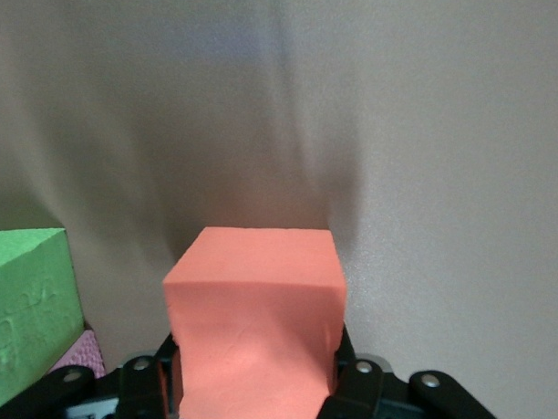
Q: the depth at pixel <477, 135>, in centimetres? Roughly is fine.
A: 16
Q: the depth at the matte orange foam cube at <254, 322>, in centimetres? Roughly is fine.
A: 12
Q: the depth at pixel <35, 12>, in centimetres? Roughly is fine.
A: 15
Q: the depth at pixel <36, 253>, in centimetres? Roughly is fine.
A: 16
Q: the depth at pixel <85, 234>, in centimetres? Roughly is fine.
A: 17
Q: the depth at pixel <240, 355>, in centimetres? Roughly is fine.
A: 12
